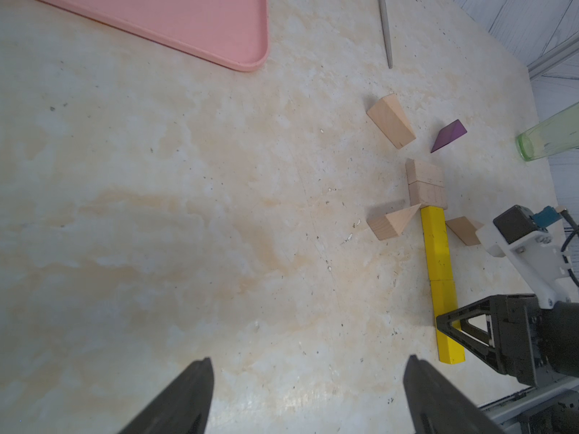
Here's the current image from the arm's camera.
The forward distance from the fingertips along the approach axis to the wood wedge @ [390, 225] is 0.163 metres.
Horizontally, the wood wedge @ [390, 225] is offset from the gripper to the right.
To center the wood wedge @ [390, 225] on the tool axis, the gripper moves 0.096 metres to the right and 0.028 metres down.
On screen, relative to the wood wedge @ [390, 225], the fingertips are lower.
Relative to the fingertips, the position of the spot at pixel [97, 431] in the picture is lower.
